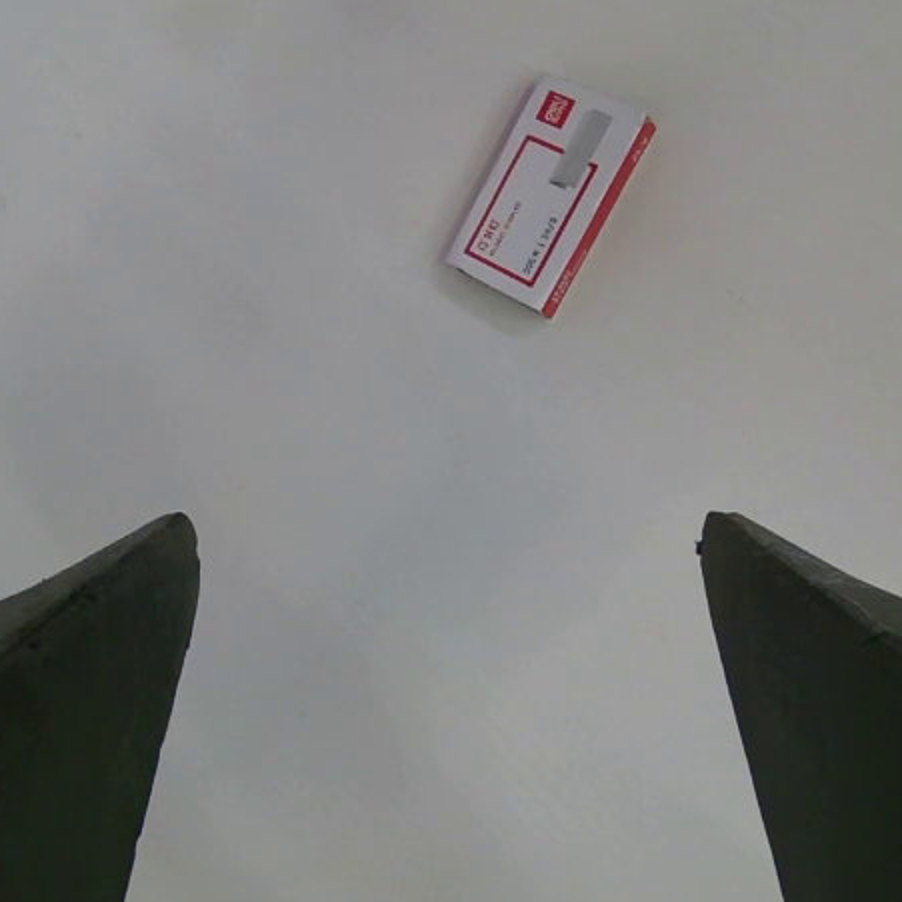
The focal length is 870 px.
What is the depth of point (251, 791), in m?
0.308
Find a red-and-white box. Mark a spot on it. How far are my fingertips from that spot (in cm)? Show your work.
Where the fingertips would meet: at (448, 536), depth ≈ 14.9 cm
Red-and-white box: at (581, 137), depth ≈ 27.4 cm
Forward = object depth - fingertip depth = 27.4 - 14.9 = 12.5 cm
Right of the fingertips ≈ 4.0 cm
Down from the fingertips ≈ -11.2 cm
Straight-line distance = √(forward² + right² + down²) = √(12.5² + 4.0² + (-11.2)²) = 17.3 cm
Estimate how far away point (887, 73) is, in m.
0.249
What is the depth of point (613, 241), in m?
0.274
